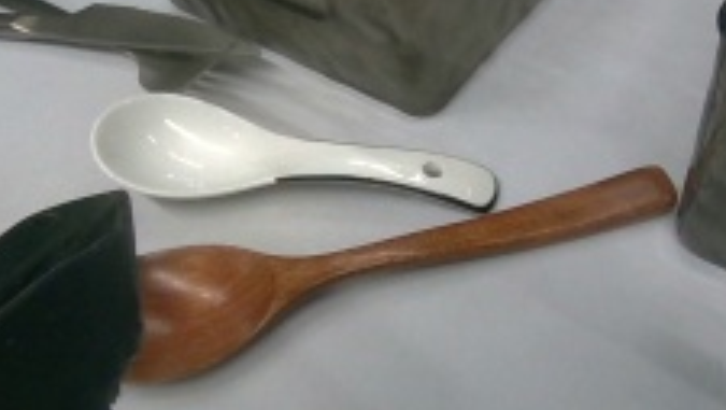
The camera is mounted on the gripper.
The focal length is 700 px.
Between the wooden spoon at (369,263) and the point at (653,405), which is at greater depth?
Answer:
wooden spoon at (369,263)
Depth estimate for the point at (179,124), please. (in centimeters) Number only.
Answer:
24.7
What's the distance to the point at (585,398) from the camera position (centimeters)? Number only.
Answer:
17.5
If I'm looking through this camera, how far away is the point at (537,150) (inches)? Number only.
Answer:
8.9
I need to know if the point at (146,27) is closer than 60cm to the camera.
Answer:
Yes.
